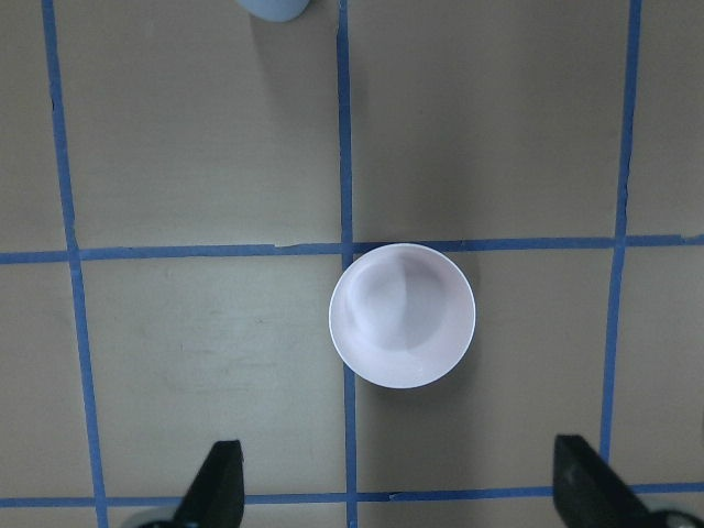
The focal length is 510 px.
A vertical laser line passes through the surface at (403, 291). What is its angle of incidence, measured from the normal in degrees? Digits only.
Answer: 2
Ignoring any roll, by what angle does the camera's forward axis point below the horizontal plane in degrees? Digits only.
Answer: 81
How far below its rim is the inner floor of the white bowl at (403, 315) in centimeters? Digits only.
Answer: 4
